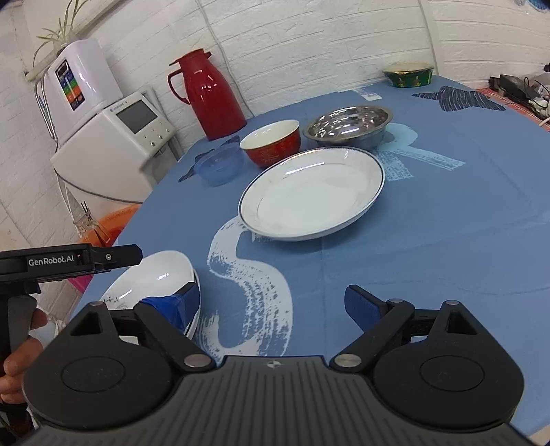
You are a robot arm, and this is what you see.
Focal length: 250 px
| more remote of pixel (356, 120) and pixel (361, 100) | Pixel (361, 100). |
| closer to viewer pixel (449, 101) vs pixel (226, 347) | Pixel (226, 347). |
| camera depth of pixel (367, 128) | 375 millimetres. |
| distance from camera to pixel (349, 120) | 399 millimetres. |
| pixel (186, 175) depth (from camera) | 583 millimetres. |
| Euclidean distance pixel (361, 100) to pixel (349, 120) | 252 millimetres. |
